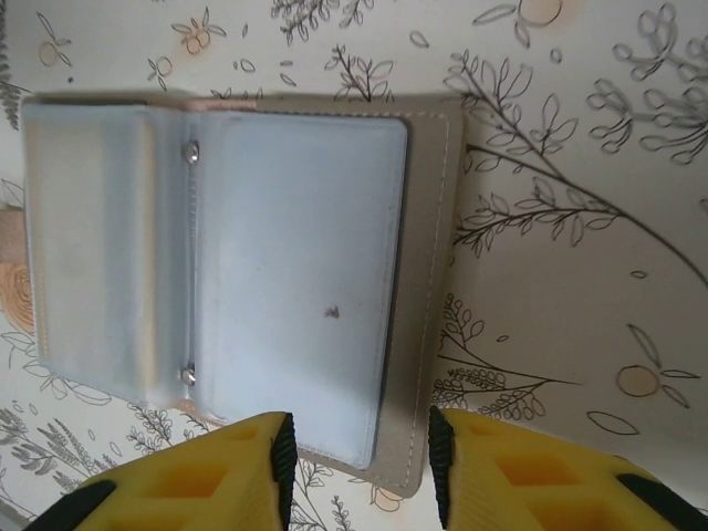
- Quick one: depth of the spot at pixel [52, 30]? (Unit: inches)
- It's 5.8 in away.
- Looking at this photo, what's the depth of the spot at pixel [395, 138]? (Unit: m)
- It's 0.111 m away.
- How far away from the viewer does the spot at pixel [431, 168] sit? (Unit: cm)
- I'd say 10.9 cm.
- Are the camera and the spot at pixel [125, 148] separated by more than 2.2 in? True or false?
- true
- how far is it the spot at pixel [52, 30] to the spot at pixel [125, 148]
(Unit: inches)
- About 2.2 in.
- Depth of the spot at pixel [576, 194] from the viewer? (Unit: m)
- 0.099 m from the camera.
